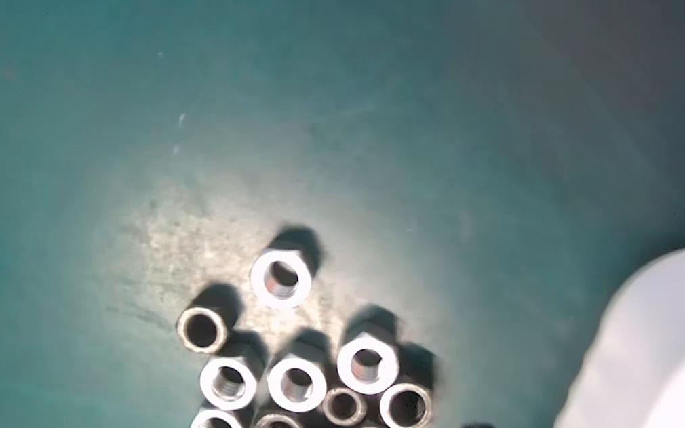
need distance the spot at pixel x=532, y=244 to the spot at pixel x=557, y=355
(Unit: cm) 4.8 cm
Estimate the camera's range to the spot at pixel x=524, y=204. (Unit: cm) 17.9 cm
What is the Euclidean distance between the spot at pixel x=315, y=189 and the spot at pixel x=524, y=204? (Unit: cm) 8.4 cm
Need depth of the spot at pixel x=157, y=55 from the camera. (Unit: cm) 18.4 cm
What's the camera depth reading for the spot at pixel x=532, y=244? (Unit: cm) 18.2 cm
